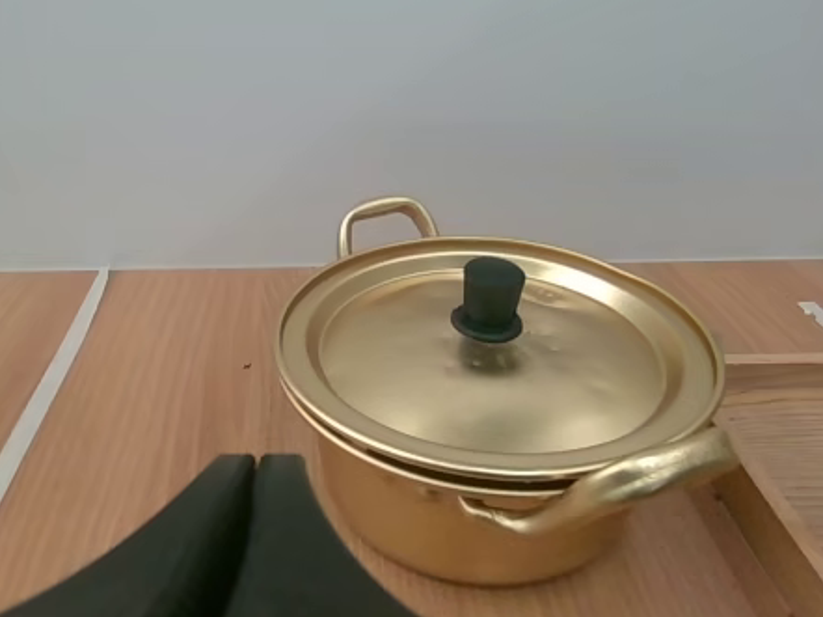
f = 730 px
Distance of the pot from the lens, in inches?
9 inches
how far between the black knob near [485, 295] and the pot near [473, 517]
Use inches.
3 inches
